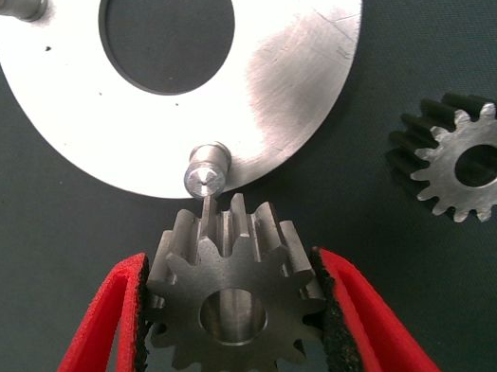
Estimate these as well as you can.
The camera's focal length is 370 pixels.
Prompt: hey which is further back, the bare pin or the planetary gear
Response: the bare pin

